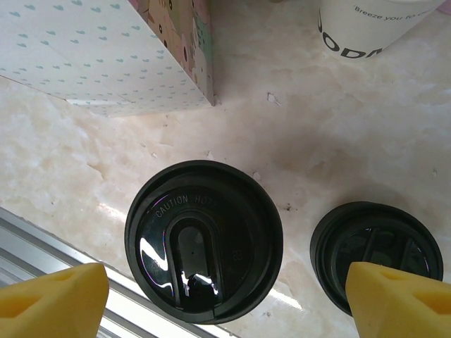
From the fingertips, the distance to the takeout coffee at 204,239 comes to 4.3 centimetres.
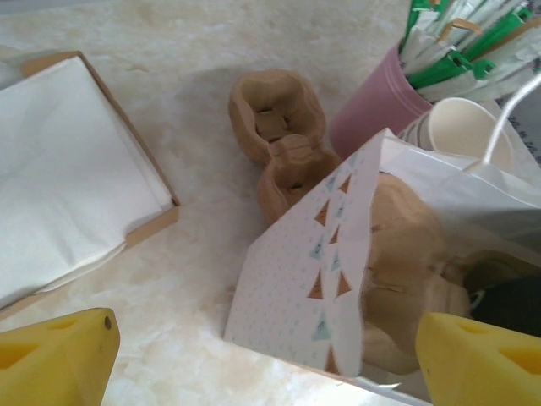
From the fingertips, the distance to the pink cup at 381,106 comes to 35.0 centimetres.
